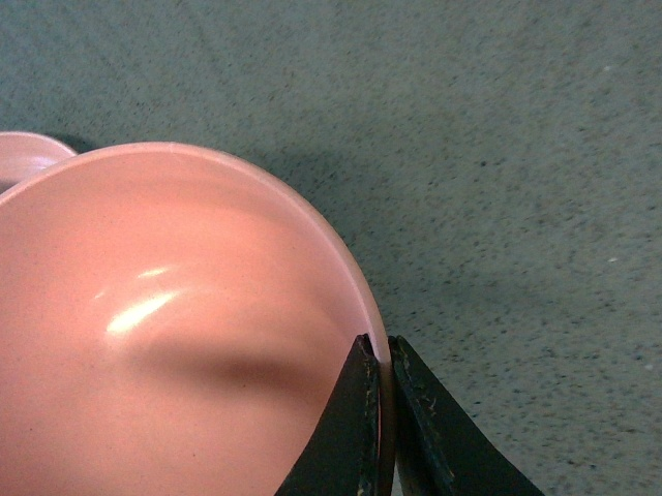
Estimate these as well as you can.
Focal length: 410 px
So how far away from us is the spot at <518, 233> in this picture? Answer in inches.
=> 8.9 inches
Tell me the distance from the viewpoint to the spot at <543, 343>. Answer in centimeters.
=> 20.5 centimeters
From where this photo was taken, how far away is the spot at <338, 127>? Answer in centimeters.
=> 27.5 centimeters
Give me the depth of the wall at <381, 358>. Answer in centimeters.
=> 8.8 centimeters
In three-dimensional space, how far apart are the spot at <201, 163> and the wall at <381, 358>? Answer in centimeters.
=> 6.6 centimeters
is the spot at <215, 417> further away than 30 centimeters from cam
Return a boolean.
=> False
